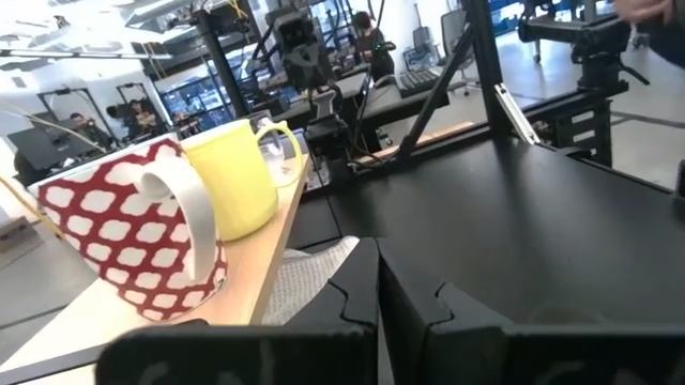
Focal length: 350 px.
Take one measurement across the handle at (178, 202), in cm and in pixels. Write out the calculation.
Real size ≈ 6.9 cm
Edge pixels: (155, 160), (213, 262)
Size in the image = sqrt((213 - 155)^2 + (262 - 160)^2) = 117 px
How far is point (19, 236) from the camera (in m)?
4.18
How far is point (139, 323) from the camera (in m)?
0.22
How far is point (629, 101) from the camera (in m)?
2.86
